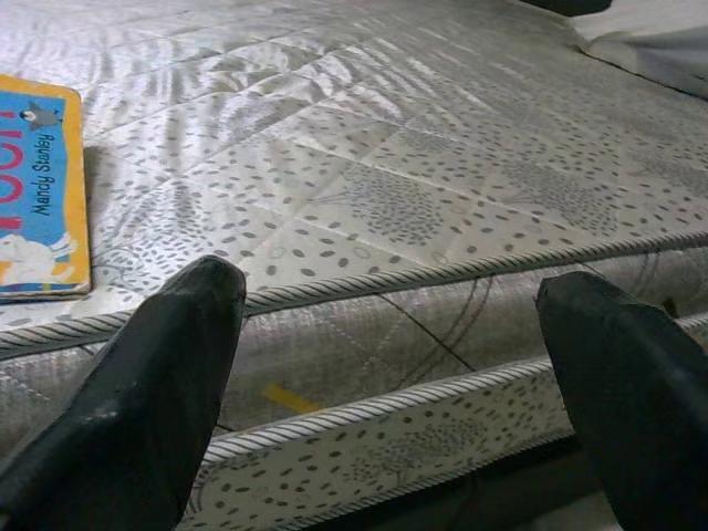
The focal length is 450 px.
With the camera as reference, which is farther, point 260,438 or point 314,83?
point 314,83

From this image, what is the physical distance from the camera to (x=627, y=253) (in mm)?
302

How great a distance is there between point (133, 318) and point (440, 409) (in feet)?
0.755

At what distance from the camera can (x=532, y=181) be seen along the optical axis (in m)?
0.364

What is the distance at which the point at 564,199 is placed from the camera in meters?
0.346

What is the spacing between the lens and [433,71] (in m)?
0.601

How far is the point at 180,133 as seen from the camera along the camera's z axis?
1.202ft

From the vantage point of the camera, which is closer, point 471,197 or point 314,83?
point 471,197

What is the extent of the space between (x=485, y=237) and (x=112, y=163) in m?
0.265

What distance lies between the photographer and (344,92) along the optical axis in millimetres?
491

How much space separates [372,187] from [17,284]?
0.218 meters

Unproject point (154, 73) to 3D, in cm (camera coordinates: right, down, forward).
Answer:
(-21.5, -20.1, 47.8)

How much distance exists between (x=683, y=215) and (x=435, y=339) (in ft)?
0.821

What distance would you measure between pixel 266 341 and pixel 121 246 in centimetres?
10.2

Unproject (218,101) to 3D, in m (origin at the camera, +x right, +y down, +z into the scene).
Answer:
(-0.132, -0.155, 0.431)

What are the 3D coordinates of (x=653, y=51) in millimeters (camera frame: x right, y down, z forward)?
(491, -347, 740)

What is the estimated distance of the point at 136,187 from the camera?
11.61 inches

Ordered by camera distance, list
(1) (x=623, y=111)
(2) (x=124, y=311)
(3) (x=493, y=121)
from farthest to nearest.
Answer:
1. (1) (x=623, y=111)
2. (3) (x=493, y=121)
3. (2) (x=124, y=311)

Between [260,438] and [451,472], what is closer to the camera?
[260,438]

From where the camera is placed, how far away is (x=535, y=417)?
0.335m

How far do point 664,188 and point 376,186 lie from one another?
25.7 centimetres

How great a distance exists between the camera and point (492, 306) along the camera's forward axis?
0.261m

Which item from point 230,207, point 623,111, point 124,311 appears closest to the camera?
point 124,311
